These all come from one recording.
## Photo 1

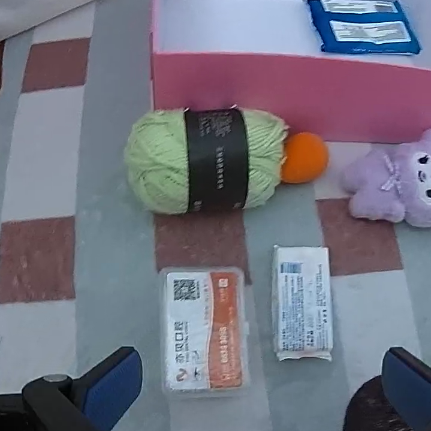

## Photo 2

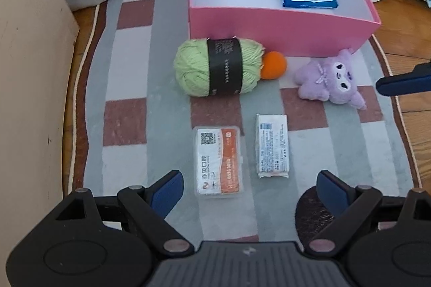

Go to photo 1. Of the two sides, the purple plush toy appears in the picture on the right.
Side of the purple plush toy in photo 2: right.
